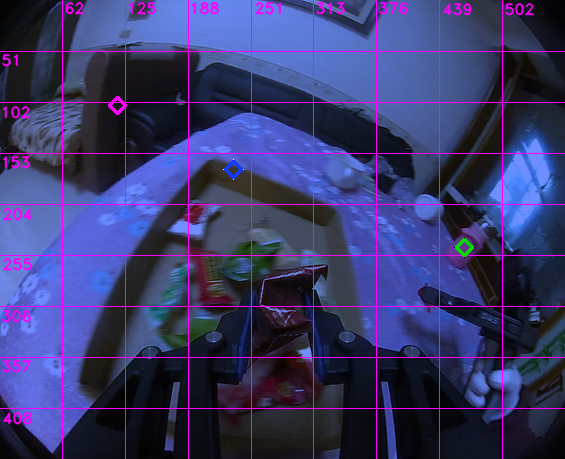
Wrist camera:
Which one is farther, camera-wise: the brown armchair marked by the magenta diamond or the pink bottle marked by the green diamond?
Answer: brown armchair
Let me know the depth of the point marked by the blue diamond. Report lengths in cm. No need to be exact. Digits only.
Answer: 29
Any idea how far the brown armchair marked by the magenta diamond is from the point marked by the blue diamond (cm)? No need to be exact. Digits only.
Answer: 114
